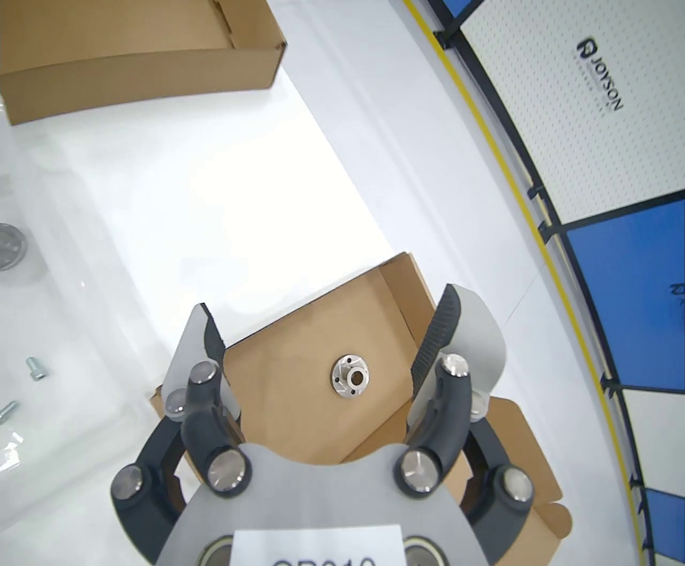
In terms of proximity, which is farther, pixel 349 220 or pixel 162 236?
pixel 349 220

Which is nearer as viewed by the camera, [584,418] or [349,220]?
[349,220]

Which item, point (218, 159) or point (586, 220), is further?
point (586, 220)

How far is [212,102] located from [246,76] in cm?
5.3

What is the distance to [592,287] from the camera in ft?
4.680

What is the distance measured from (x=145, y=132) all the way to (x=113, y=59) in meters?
0.071

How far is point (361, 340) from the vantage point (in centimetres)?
33.3

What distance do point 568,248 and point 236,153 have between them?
190.1cm

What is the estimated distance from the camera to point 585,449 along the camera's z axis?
127.6 cm

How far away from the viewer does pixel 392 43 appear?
1.238m

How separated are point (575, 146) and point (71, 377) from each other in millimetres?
1856

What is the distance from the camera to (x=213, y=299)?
0.274m

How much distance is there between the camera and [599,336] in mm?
1469

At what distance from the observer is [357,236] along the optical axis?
0.358 meters

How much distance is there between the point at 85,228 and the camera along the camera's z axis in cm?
24.0

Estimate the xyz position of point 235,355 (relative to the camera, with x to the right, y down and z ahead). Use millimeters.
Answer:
(-106, 83, 276)

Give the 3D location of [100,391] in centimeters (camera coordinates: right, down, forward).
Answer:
(-21.5, 10.4, 22.7)

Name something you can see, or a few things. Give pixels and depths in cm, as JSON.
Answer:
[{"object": "narrower cardboard box", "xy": [288, 342], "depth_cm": 29.9}]
